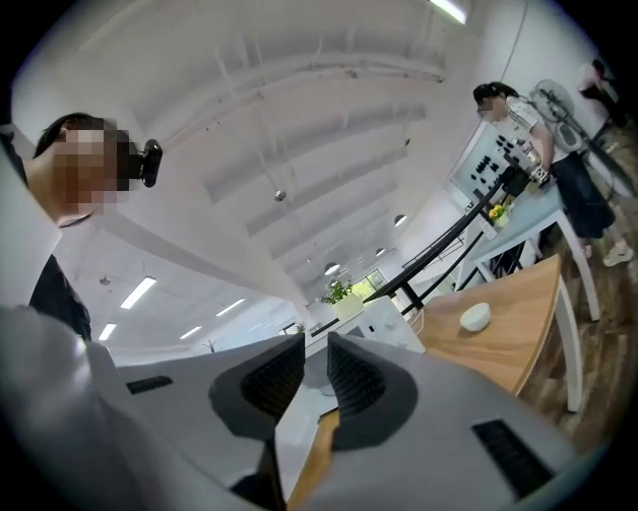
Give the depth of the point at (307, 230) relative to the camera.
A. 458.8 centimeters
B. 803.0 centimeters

A

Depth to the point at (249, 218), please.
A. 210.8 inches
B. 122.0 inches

B

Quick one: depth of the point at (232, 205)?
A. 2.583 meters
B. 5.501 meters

A

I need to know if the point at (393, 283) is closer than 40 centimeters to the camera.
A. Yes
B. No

B

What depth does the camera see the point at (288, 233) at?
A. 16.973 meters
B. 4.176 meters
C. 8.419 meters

B

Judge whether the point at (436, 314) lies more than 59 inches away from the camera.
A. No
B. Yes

A

